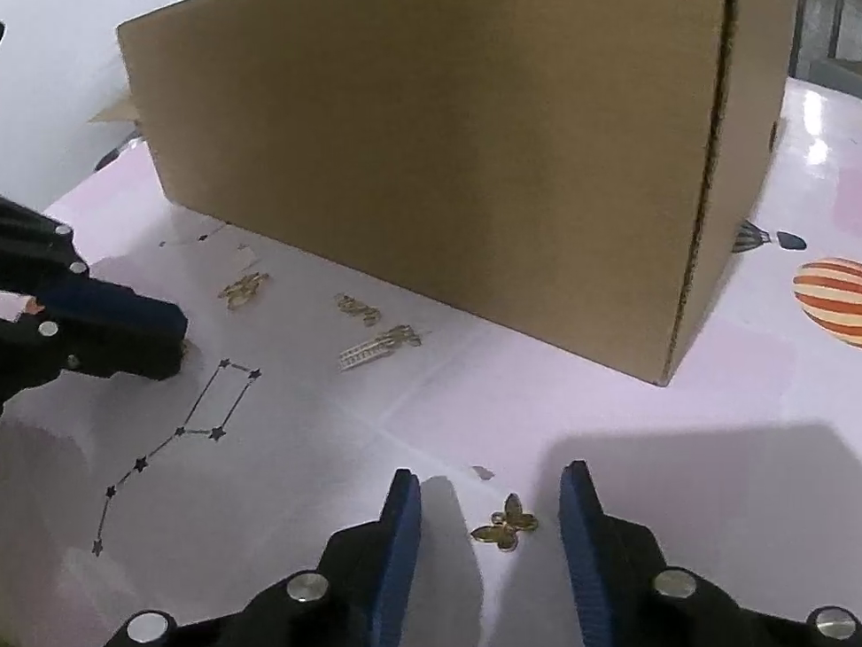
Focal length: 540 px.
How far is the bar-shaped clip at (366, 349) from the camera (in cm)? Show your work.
True span ≈ 2.7 cm
Edges: (338, 359), (416, 332)
Span in the image = √((416 - 338)² + (359 - 332)²) = 83 px
Depth = focal length × true span / span in the image = 540 × 2.7 / 83 = 17.6 cm
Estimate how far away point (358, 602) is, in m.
0.075
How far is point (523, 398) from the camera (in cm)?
15.5
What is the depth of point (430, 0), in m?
0.109
